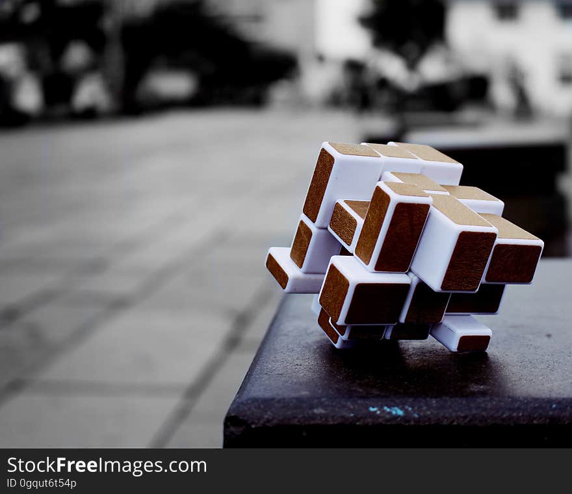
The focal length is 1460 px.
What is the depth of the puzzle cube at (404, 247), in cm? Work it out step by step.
Endpoints: (269, 249), (543, 249)
Real span ~ 8.2 cm
Apparent span = 543 - 269 = 274 px
Depth = focal length * real span / apparent span = 1460 * 8.2 / 274 = 43.7 cm
